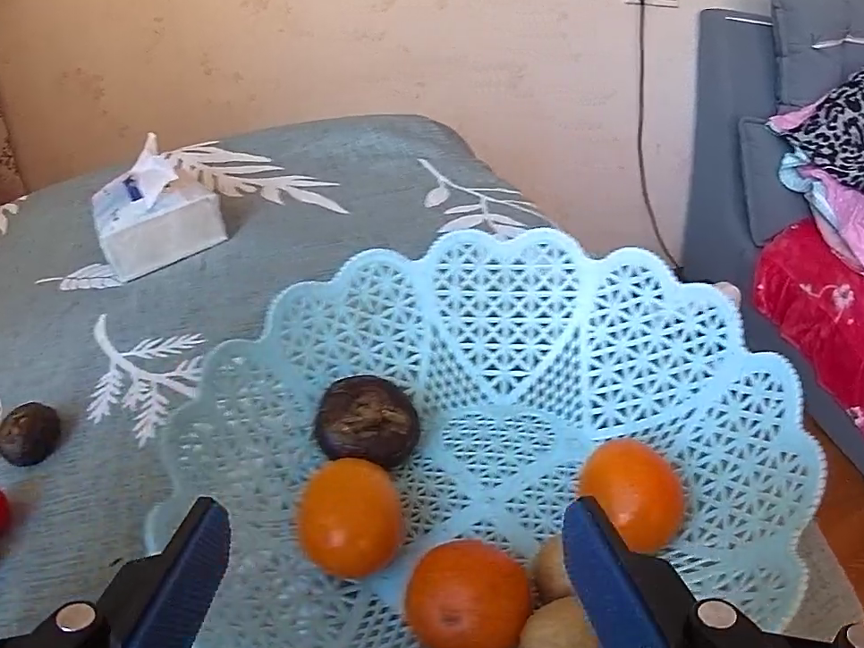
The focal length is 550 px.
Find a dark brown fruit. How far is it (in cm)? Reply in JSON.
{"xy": [367, 409], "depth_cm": 21.1}
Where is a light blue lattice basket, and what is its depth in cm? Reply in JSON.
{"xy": [622, 280], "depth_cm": 21.8}
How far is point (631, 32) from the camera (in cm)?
109.8
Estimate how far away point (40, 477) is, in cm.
24.0
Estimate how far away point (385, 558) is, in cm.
17.4
